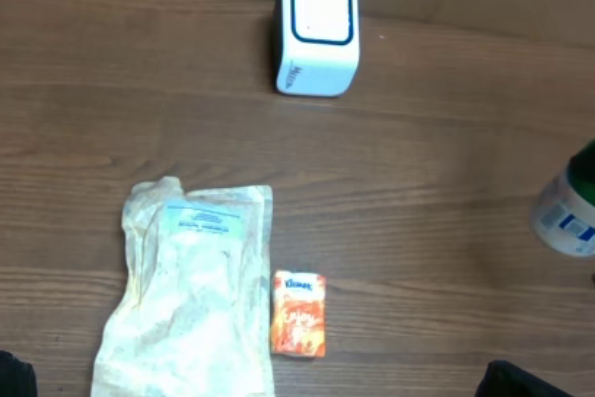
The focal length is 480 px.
Question: If a crop mistakenly cut the pale pouch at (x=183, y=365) out of the photo, which half was kept, right or left?
Answer: right

Question: If a reach ended at the pale pouch instead of the white barcode scanner, which way must the arm go to fix it, right or left?
Answer: right

